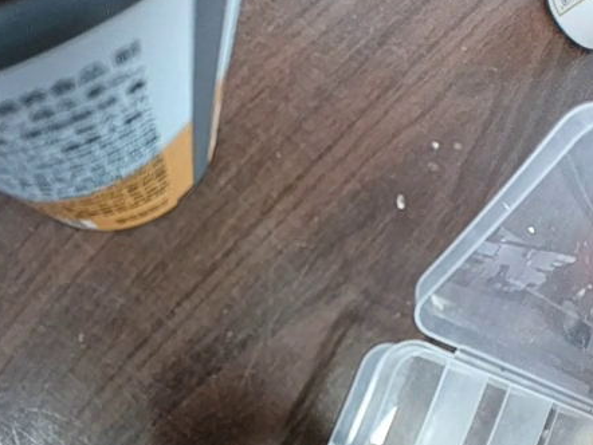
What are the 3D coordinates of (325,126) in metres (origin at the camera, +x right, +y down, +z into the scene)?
(0.008, -0.026, 0.120)

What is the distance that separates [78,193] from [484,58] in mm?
133

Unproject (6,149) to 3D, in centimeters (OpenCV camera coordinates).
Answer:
(-3.3, -0.9, 4.4)

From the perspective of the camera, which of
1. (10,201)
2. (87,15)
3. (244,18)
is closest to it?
(87,15)

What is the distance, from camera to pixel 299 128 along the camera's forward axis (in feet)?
0.39

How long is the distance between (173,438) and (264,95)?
3.60 inches

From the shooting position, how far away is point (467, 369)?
107 mm

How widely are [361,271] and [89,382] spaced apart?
2.93 inches

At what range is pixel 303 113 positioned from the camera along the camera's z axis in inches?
4.70

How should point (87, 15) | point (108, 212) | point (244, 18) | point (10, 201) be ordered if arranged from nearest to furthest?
1. point (87, 15)
2. point (108, 212)
3. point (10, 201)
4. point (244, 18)

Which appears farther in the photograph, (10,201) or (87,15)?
(10,201)

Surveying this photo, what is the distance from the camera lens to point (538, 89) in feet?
0.47

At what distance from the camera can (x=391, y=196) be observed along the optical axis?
0.12 meters

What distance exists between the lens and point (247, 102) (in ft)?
0.38

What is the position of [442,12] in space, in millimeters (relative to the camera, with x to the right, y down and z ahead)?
(49, -72, 137)

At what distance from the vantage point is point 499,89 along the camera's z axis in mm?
137

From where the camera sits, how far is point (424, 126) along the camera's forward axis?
12.8cm

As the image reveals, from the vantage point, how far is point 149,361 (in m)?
0.10

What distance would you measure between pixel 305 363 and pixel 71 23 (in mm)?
96

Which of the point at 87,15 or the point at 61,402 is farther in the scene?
the point at 61,402

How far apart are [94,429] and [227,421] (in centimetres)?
3.4

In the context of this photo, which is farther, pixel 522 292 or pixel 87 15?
pixel 522 292

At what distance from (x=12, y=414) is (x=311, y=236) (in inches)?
3.54
